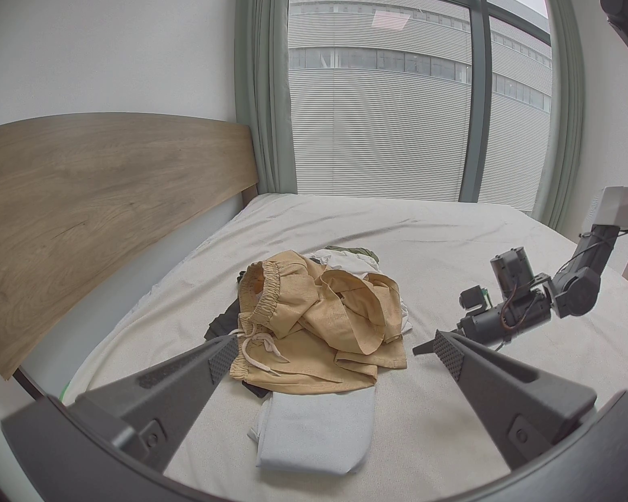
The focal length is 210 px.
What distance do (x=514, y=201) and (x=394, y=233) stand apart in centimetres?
147.2

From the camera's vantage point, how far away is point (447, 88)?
1.06 metres

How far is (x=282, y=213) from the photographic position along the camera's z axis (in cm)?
103.3

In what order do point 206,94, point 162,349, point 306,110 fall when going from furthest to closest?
point 306,110 > point 206,94 > point 162,349

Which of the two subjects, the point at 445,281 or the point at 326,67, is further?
the point at 326,67

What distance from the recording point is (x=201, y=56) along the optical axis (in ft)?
2.25

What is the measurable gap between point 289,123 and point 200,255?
3.245 feet

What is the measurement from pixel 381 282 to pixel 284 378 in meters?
0.29

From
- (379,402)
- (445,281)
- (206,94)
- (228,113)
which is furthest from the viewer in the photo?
(228,113)

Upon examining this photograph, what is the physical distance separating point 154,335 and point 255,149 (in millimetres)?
1229

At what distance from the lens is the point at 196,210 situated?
759 millimetres

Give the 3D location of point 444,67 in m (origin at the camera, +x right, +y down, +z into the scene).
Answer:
(0.920, -1.308, 0.990)

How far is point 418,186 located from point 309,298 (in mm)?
1441

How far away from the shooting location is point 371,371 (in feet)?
1.04

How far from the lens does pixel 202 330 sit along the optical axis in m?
0.41

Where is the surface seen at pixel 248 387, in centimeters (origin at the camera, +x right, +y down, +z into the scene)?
(-10.8, 22.1, 30.1)

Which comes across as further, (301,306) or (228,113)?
(228,113)

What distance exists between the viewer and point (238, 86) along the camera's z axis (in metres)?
1.07

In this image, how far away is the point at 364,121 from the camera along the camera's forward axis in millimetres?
1257

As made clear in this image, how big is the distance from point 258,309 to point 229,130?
1.04 meters

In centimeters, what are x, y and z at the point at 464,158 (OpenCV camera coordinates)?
(116.0, -70.4, 128.4)

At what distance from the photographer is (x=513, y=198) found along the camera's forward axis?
4.153 feet

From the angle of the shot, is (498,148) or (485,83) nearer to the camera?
(485,83)
